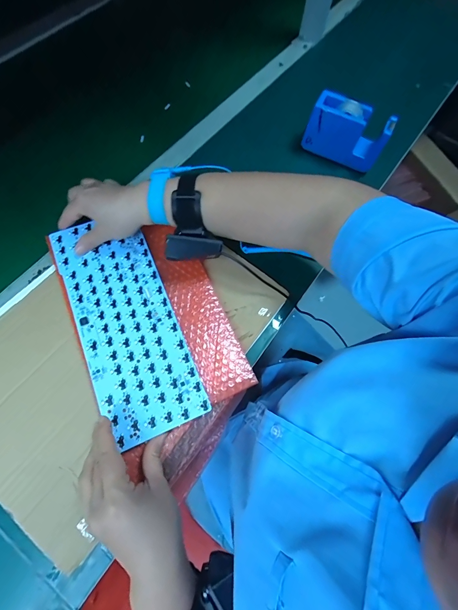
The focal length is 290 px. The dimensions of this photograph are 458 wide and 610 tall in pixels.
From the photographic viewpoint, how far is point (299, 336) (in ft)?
2.039

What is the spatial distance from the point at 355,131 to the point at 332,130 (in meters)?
0.036

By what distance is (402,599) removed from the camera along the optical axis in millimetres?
149

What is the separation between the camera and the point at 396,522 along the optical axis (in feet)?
0.563

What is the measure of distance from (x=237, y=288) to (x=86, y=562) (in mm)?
360

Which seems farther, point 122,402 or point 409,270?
point 122,402

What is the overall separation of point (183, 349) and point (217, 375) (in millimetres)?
54

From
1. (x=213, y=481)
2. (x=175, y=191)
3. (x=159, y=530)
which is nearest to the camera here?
(x=159, y=530)

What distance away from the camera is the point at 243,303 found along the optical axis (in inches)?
16.26

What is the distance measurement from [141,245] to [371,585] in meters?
0.405

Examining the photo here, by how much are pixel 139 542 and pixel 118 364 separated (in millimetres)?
180

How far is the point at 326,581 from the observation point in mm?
179

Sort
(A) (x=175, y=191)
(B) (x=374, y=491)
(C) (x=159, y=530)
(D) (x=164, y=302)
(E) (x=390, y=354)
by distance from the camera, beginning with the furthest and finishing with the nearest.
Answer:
(D) (x=164, y=302) > (A) (x=175, y=191) > (C) (x=159, y=530) > (E) (x=390, y=354) > (B) (x=374, y=491)

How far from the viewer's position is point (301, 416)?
26.3 cm

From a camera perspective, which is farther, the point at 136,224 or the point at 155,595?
the point at 136,224

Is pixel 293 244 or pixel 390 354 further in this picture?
pixel 293 244

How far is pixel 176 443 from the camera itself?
34.4 centimetres

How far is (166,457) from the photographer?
33.6 cm

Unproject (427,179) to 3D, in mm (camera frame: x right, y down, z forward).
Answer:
(835, -528, 1215)

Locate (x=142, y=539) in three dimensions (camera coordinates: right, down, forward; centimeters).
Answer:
(-7.9, 21.4, 26.3)

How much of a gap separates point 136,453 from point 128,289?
8.05 inches

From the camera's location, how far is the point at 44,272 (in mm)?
419

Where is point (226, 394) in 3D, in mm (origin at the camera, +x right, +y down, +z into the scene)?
(-3, 109, 354)
